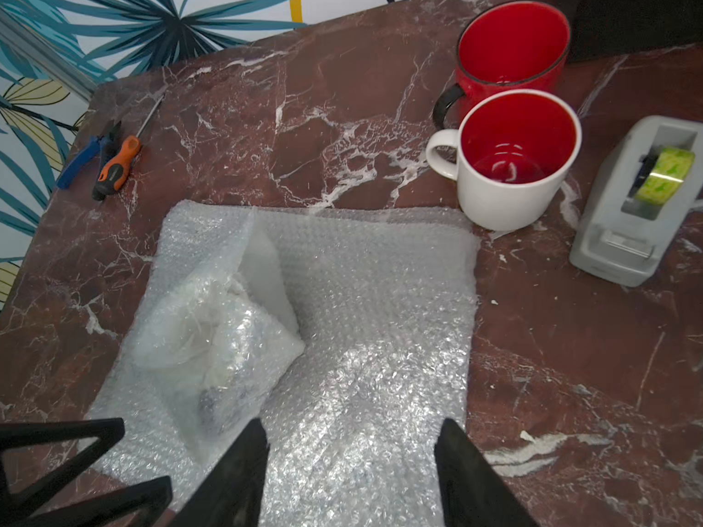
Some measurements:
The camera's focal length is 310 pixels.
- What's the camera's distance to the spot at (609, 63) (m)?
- 0.317 m
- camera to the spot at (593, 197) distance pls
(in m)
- 0.268 m
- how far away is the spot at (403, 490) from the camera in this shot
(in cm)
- 25.8 cm
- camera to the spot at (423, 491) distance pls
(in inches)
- 10.0 in
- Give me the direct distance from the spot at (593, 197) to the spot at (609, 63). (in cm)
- 15.8 cm
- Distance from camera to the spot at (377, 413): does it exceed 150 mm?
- Yes
